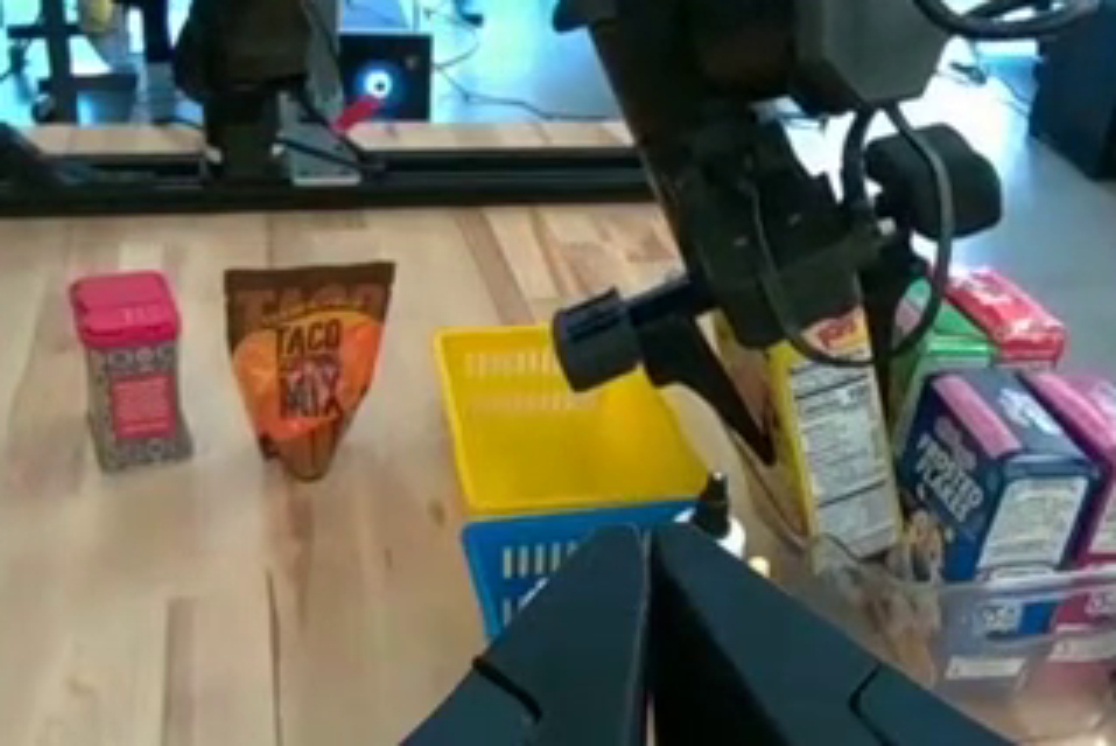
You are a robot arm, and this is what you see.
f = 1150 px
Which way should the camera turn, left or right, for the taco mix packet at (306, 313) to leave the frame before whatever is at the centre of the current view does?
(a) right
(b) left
a
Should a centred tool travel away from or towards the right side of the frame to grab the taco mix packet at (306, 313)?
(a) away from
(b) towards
a
